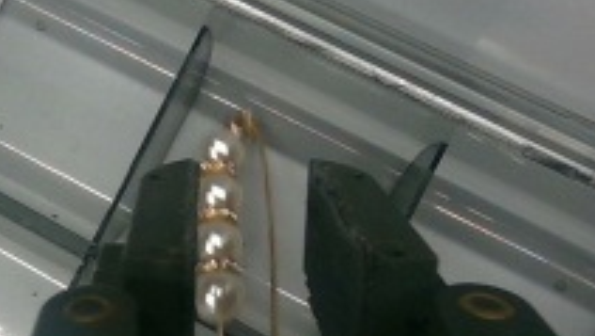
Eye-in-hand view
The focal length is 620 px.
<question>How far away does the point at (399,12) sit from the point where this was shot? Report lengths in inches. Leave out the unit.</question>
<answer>6.4</answer>
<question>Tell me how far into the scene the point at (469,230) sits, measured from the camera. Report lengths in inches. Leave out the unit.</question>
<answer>6.3</answer>
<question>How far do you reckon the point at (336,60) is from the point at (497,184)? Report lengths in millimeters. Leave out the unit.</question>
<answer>59</answer>
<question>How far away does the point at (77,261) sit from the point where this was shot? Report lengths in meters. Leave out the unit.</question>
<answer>0.152</answer>
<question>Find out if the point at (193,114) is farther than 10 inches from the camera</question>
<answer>No.</answer>
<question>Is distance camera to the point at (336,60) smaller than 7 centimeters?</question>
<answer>No.</answer>
